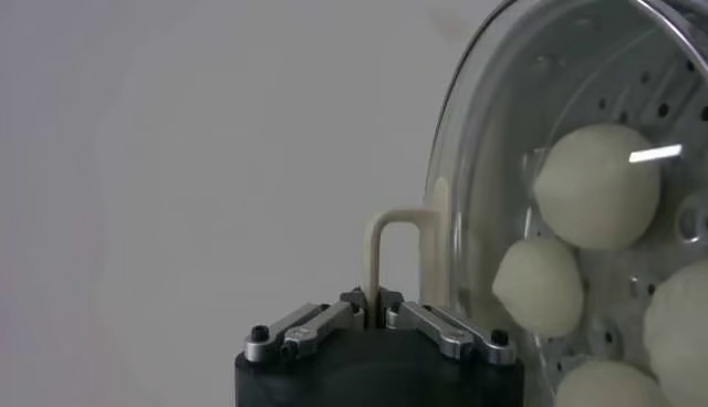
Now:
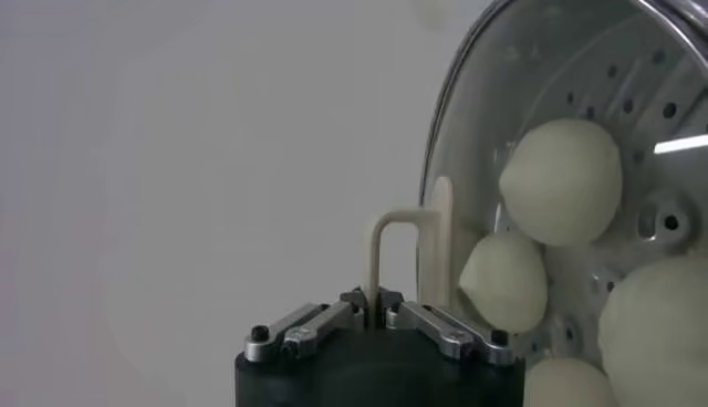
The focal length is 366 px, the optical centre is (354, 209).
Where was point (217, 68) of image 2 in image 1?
[244, 81]
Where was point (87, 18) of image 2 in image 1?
[124, 39]
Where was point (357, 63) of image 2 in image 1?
[380, 73]
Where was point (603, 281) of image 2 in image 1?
[642, 283]
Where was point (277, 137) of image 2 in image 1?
[302, 147]
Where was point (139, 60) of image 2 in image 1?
[172, 76]
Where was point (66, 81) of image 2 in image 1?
[105, 98]
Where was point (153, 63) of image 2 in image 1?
[184, 79]
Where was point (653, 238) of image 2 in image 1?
[695, 239]
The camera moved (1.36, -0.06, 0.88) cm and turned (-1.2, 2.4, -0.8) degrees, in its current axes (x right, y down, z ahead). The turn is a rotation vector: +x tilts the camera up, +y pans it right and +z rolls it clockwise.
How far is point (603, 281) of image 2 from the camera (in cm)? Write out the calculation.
In image 1: (642, 283)
Lens distortion: small
Corrected for the turn = (642, 283) rotated by (1.2, -2.4, 0.8) degrees = (616, 277)
Disparity in x = 616 - 603 = 13 px
Pixels from centre = 616 - 354 = 262 px
Depth = (focal length · move right - pixels from centre · move ahead) / disparity = (366 · 1.36 - 262 · 0.88) / 13 = (497.76 - 230.56) / 13 = 267.2 / 13 = 20.6 cm
